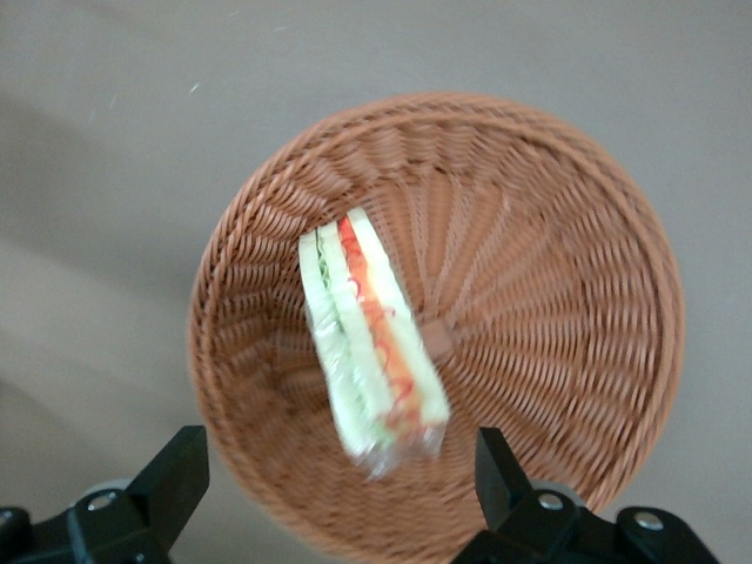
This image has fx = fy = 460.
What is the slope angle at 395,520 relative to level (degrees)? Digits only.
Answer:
53
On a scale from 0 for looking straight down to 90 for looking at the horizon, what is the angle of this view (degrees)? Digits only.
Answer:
6
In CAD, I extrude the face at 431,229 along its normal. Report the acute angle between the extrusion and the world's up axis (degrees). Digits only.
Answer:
5
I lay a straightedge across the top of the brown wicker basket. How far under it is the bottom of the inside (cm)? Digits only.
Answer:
4.2
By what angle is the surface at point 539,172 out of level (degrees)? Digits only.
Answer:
54
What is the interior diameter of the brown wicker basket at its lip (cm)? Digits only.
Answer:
27.1
